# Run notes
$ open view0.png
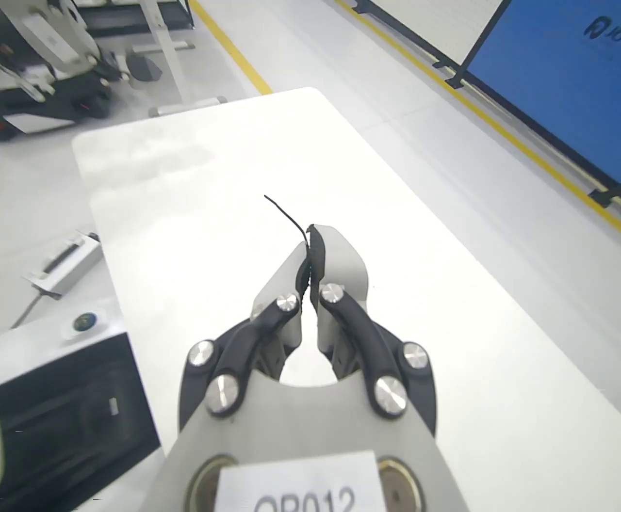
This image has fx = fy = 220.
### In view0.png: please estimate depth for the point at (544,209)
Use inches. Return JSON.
{"answer_in": 48.9}

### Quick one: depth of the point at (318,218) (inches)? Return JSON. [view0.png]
{"answer_in": 16.7}

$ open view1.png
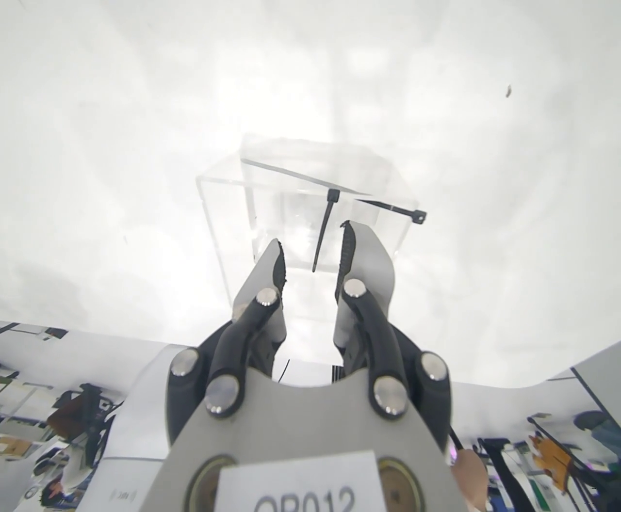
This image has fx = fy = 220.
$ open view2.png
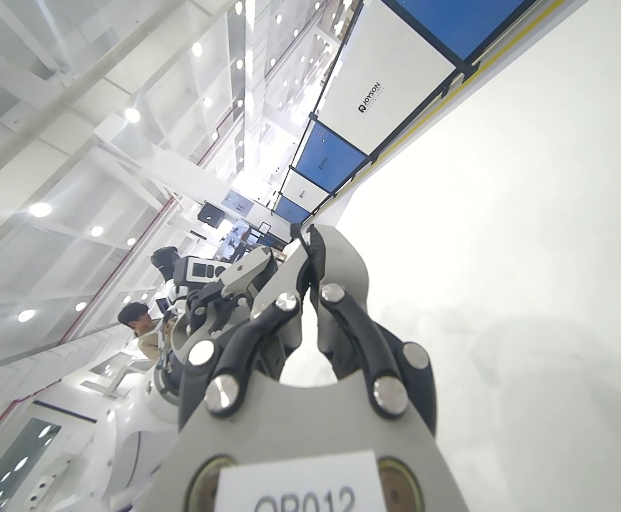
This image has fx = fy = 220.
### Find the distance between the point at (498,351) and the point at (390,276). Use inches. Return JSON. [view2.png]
{"answer_in": 6.0}

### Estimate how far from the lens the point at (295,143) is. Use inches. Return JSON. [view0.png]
{"answer_in": 19.3}

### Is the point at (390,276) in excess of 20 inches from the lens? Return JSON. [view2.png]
{"answer": false}

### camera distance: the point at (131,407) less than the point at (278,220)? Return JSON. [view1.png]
{"answer": false}

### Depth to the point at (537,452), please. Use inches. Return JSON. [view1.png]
{"answer_in": 89.3}

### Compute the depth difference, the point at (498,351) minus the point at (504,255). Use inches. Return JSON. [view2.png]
{"answer_in": -1.1}

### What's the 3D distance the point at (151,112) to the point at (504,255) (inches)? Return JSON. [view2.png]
{"answer_in": 175.9}

